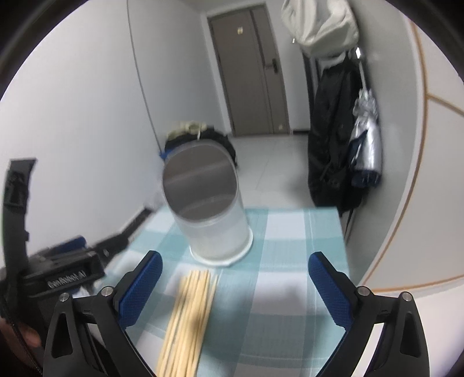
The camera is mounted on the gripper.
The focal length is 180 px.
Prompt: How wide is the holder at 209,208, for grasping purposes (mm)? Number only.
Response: 97

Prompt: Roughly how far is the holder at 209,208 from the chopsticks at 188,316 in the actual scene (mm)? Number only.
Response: 159

